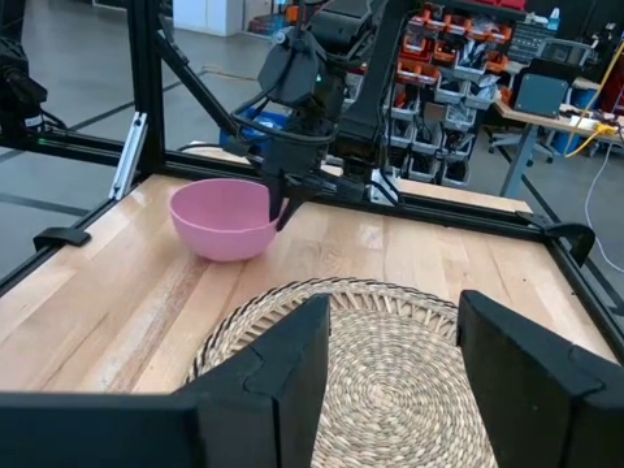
Are the camera and point 168,282 more than 200mm apart?
Yes
How far away from the viewer does point 195,195 sit? Tell me briefly.
Close to 603mm.
Tell me the distance from the camera to point 237,73. Answer in a sentence.
I'd say 4056mm.
Please tell me the depth of point 541,194 as seen from the camera. Answer in a sentence.
The depth is 3044mm.
For this image, determine the depth of point 620,92. Tell me briefly.
Estimated at 3285mm.
Tell me how far into the scene point 417,347 sits, measured from the camera. Answer in a sentence.
I'd estimate 472mm.
